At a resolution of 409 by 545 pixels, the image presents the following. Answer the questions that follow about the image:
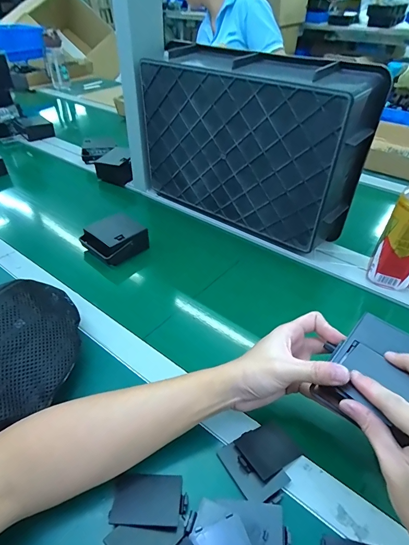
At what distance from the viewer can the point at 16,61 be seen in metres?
1.672

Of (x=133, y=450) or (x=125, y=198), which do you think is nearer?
(x=133, y=450)

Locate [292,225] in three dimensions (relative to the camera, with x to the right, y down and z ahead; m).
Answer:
(0.147, -0.077, 0.574)

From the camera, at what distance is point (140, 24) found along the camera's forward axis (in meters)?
0.637

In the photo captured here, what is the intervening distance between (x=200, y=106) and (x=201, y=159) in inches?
3.43

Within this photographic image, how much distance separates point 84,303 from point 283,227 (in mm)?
347

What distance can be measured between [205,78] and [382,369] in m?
0.481

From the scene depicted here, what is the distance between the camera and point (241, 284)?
3.041 feet

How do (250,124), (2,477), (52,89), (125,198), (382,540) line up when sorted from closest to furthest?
(2,477) < (382,540) < (250,124) < (125,198) < (52,89)

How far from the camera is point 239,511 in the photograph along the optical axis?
28.2 cm

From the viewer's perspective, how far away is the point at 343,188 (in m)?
0.551

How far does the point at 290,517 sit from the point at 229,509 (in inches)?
2.21

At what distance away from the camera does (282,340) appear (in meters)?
0.335

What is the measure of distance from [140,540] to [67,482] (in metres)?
0.079

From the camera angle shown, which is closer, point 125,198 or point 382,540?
point 382,540

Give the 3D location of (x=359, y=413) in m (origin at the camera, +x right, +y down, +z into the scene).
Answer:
(0.125, 0.115, 0.268)

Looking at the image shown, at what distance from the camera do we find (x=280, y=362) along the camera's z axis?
30.8cm

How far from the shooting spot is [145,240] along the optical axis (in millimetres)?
606

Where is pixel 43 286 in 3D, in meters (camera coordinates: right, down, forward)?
(-0.213, 0.019, 0.439)

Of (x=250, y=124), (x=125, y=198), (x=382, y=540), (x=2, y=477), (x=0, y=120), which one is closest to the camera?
(x=2, y=477)

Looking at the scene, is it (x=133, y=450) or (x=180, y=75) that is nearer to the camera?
(x=133, y=450)

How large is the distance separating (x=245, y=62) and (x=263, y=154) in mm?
133

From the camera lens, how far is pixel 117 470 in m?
0.299
